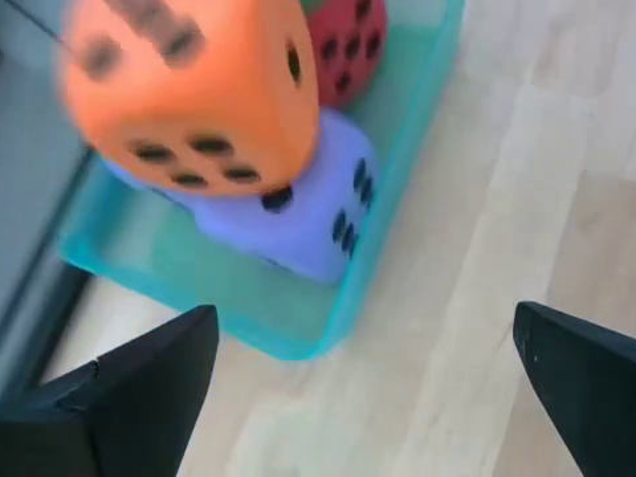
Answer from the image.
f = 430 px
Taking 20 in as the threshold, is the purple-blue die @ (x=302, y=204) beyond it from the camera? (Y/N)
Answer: N
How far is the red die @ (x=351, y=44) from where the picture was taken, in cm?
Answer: ~24.7 cm
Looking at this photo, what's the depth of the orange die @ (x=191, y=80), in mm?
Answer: ~132 mm
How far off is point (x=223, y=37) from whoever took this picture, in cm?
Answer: ~12.9 cm
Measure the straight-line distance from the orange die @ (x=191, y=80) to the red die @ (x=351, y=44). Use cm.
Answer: ~14.3 cm
